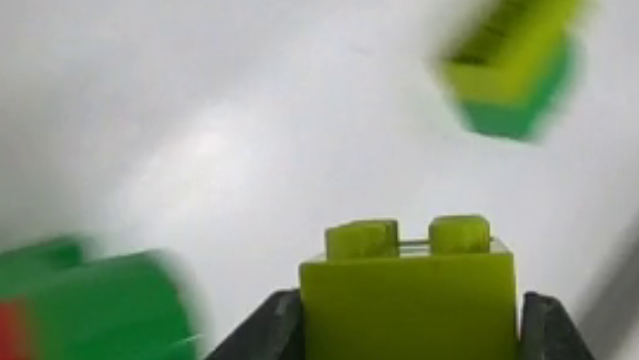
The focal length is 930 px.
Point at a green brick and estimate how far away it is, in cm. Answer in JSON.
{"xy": [401, 313], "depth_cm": 13.7}
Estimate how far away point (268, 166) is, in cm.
32.1
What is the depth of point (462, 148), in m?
0.391
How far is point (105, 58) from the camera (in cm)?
27.2
